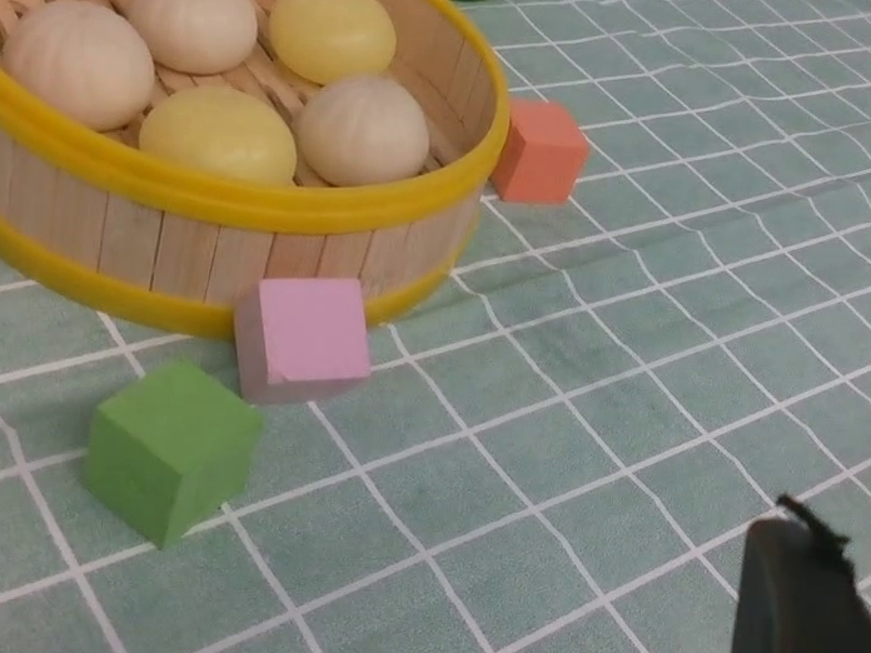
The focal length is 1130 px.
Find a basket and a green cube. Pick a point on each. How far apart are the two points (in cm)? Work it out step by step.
Basket: at (150, 238), depth ≈ 37.6 cm
Green cube: at (173, 434), depth ≈ 32.4 cm
Gap in the image plane ≈ 6.4 cm
Depth gap = 37.6 - 32.4 = 5.2 cm
Straight-line distance = sqrt(gap in the image plane^2 + depth gap^2) = sqrt(6.4^2 + 5.2^2) = 8.2 cm
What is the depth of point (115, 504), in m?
0.34
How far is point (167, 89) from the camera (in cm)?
46.1
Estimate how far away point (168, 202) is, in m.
0.37
